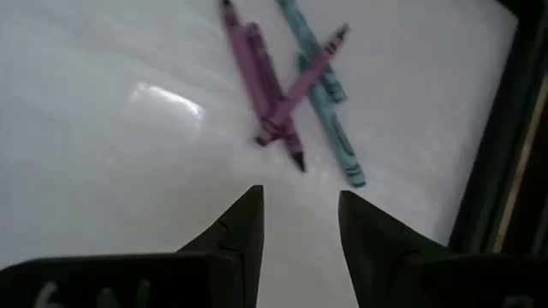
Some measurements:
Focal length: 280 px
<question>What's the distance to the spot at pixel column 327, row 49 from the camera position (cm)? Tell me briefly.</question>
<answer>Roughly 17.9 cm from the viewpoint.</answer>
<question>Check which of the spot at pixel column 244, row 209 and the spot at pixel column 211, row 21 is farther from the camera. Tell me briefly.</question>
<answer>The spot at pixel column 211, row 21 is the more distant one.</answer>
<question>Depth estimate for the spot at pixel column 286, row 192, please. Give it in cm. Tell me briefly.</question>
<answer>Roughly 17.5 cm.</answer>
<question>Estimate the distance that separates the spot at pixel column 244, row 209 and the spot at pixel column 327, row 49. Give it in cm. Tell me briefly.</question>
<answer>Straight line: 13.4 cm.</answer>
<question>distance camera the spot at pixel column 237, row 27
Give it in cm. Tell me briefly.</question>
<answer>The camera is 16.6 cm from the spot at pixel column 237, row 27.</answer>
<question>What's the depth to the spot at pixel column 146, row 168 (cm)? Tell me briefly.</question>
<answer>About 15.5 cm.</answer>
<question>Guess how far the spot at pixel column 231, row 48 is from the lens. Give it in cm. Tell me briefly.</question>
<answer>Roughly 17.0 cm.</answer>
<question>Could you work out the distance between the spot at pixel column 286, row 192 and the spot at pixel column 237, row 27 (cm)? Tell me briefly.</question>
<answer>Roughly 10.5 cm in a straight line.</answer>
